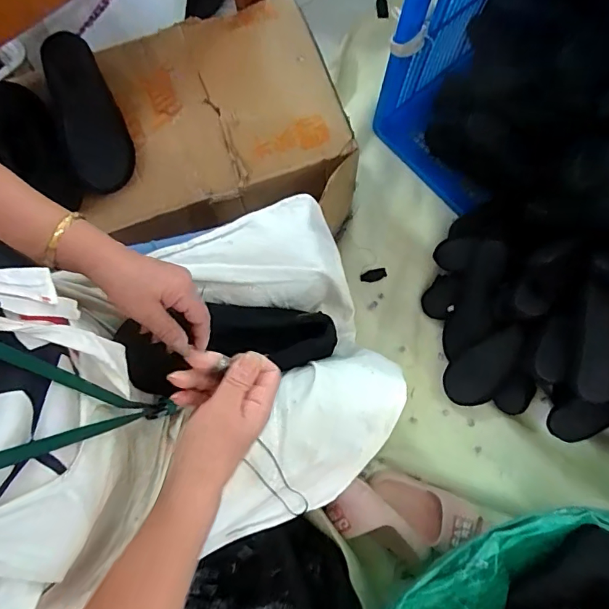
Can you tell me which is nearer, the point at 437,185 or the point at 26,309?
the point at 26,309

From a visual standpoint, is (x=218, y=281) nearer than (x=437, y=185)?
Yes

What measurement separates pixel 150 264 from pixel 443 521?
72.0cm

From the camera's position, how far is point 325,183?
2.437 ft

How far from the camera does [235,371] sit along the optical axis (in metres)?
0.40

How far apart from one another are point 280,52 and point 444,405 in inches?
28.01

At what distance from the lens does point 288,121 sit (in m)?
0.72

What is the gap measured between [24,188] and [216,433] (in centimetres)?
28.7

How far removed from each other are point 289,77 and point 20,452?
2.193 feet

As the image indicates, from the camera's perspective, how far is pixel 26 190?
0.43m

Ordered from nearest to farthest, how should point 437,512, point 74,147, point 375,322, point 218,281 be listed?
point 218,281 < point 74,147 < point 437,512 < point 375,322

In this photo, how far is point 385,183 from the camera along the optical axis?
3.386 ft

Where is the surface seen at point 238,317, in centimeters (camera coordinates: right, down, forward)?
(-7.5, 1.5, 53.8)

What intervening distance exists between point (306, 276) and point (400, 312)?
0.48 metres

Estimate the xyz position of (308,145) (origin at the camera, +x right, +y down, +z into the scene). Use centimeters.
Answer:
(0.6, -24.5, 72.4)

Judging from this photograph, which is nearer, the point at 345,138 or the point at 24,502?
the point at 24,502

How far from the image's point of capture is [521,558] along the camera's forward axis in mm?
861

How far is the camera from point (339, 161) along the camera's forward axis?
736mm

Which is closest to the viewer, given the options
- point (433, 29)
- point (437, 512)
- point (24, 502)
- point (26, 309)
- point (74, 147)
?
point (24, 502)

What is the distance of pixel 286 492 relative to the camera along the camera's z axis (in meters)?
0.53

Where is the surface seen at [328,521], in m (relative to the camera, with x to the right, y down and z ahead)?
(0.041, 0.378, 0.817)

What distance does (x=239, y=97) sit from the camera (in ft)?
2.41

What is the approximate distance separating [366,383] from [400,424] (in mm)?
458
